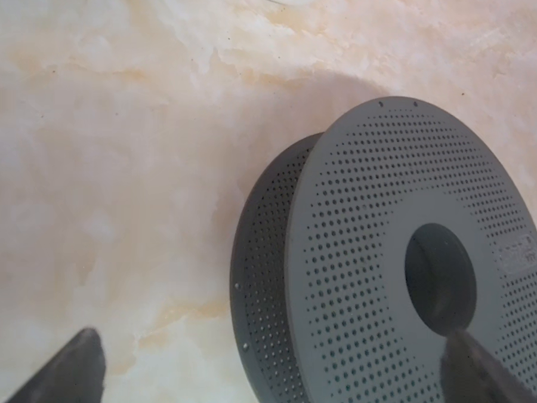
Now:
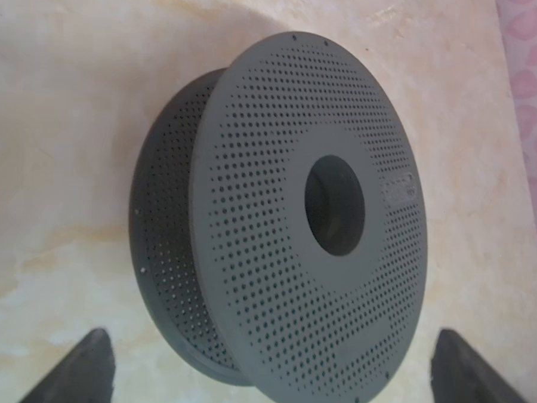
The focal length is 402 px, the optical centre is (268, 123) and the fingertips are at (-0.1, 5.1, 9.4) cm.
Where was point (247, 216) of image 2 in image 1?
[344, 297]
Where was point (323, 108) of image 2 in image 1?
[418, 174]
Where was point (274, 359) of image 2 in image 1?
out of view
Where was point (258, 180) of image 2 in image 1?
[353, 258]
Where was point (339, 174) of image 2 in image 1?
[443, 242]
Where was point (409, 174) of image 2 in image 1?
[527, 236]
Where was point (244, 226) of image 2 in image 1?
[342, 309]
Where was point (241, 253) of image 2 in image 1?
[340, 338]
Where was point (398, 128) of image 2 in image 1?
[507, 184]
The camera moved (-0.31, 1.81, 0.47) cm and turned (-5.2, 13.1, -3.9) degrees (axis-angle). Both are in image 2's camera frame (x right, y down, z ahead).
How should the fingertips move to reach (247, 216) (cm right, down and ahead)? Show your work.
Same point in image 1: (344, 297)
Lens distortion: small, but non-square pixels can throw off triangulation
Estimated depth ≈ 19.0 cm
Right of the camera ≈ -1.0 cm
Down from the camera ≈ 4.1 cm
From the fingertips = (right, down, depth) - fingertips = (-1.0, 4.1, 19.0) - (-0.1, 5.1, 9.4) = (-0.9, -1.0, 9.6) cm
Between the fingers? no
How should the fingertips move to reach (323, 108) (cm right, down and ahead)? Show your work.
Same point in image 1: (418, 174)
Lens distortion: small, but non-square pixels can throw off triangulation
Estimated depth ≈ 24.6 cm
Right of the camera = (x - centre x) × depth / focal length = (323 - 268) × 24.6 / 402 = 3.4 cm
Down from the camera = (y - centre y) × depth / focal length = (108 - 123) × 24.6 / 402 = -0.9 cm
From the fingertips = (right, down, depth) - fingertips = (3.4, -0.9, 24.6) - (-0.1, 5.1, 9.4) = (3.5, -6.0, 15.2) cm
Between the fingers? no
